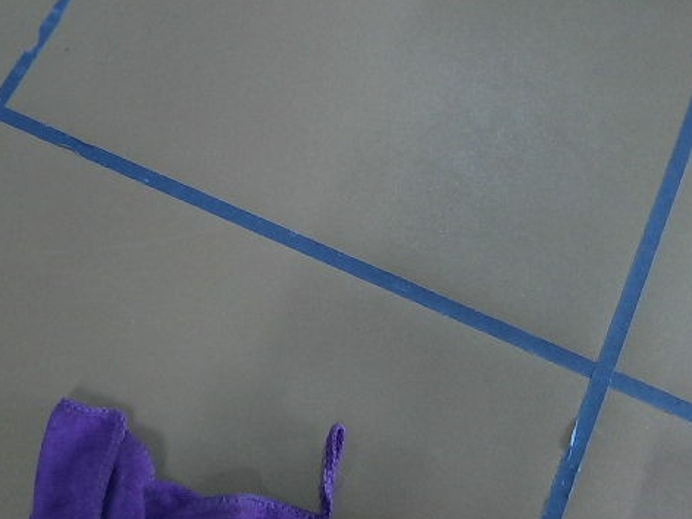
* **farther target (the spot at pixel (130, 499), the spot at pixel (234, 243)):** spot at pixel (234, 243)
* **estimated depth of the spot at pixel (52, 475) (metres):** 0.345
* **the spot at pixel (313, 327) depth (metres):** 0.388
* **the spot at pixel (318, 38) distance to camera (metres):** 0.442
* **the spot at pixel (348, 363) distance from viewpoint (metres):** 0.383
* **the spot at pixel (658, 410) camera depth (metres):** 0.380
